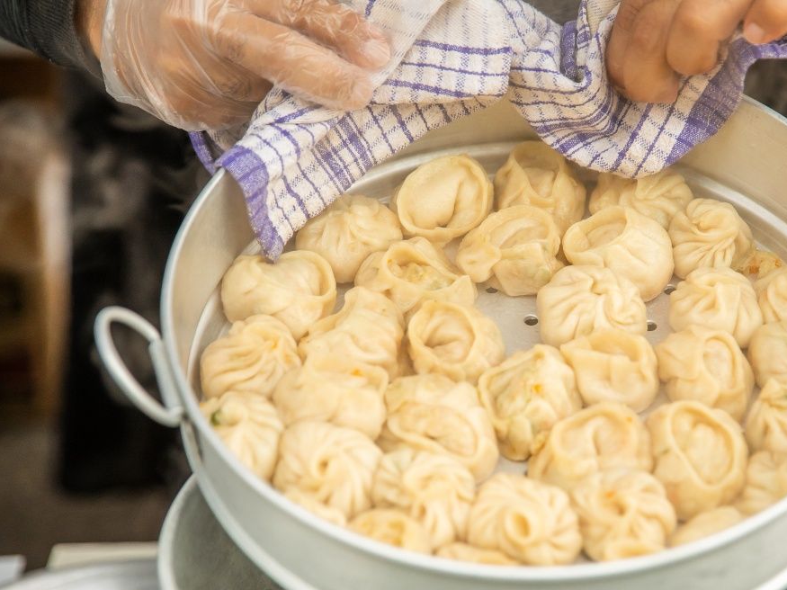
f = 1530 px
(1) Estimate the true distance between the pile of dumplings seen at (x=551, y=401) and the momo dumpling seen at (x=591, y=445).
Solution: 3.1 centimetres
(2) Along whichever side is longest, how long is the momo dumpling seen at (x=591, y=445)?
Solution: 5.8 centimetres
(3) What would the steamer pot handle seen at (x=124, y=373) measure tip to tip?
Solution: 6.0 centimetres
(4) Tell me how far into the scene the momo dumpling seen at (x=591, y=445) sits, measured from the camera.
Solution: 71.8 centimetres
